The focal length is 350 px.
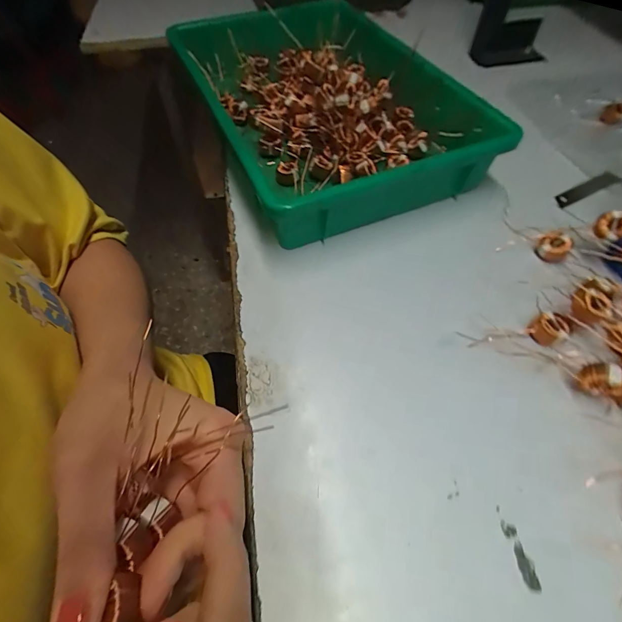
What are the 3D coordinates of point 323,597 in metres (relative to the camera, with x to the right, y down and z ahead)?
(0.007, 0.157, 0.186)

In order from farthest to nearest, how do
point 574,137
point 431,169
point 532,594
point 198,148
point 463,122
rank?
1. point 198,148
2. point 574,137
3. point 463,122
4. point 431,169
5. point 532,594

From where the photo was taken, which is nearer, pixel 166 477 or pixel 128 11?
pixel 166 477

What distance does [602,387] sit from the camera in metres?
0.234

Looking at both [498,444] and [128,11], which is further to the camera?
[128,11]

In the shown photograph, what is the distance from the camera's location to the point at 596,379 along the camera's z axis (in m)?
0.233

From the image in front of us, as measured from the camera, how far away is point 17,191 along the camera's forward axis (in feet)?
0.748

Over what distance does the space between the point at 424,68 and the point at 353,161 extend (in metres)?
0.123

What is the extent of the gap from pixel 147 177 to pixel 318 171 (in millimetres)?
1608

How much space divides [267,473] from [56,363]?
142 millimetres

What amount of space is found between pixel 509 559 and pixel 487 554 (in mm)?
12

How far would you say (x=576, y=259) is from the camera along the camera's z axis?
305mm

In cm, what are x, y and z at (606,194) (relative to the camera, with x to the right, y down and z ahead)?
(30.2, -11.8, 37.2)

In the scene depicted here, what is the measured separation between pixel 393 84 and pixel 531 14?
0.297 metres

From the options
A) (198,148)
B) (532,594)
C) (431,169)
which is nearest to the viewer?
(532,594)

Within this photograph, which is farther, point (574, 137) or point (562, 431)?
point (574, 137)

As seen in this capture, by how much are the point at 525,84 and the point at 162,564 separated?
601 mm

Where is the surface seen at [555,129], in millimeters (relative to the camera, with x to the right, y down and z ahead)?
(280, -207, 417)

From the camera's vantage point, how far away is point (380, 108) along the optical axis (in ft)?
1.322

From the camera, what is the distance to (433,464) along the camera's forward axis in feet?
0.736

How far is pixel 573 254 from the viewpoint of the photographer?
304 mm

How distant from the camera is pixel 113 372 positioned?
16.8cm

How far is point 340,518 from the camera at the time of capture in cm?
20.9
